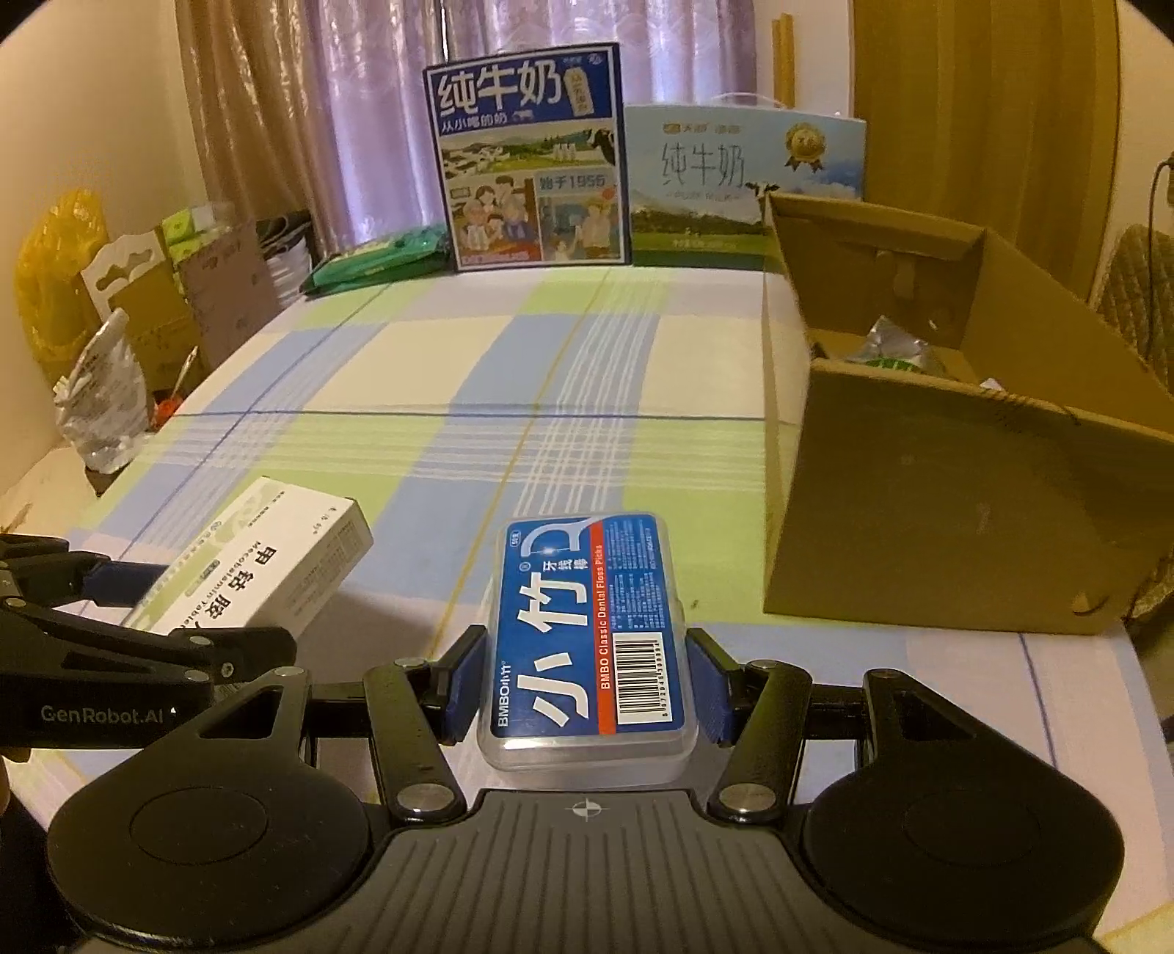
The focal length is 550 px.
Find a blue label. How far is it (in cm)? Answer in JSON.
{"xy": [585, 660], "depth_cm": 12.7}
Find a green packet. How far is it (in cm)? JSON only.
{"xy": [413, 253], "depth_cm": 62.9}
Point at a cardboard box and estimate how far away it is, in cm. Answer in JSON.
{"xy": [935, 501], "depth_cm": 18.1}
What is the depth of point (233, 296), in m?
1.102
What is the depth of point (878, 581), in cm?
21.7
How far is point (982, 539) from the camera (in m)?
0.185
